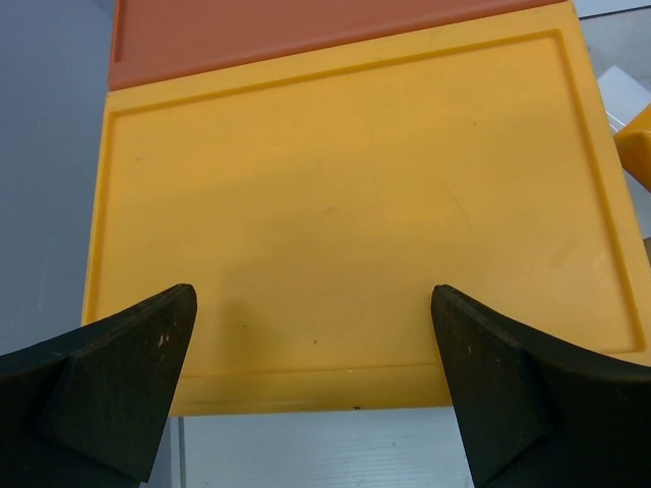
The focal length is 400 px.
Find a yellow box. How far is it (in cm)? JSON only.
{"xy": [315, 187], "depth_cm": 17.6}
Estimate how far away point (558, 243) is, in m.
0.15
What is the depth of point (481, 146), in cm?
16.4
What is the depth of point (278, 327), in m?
0.16
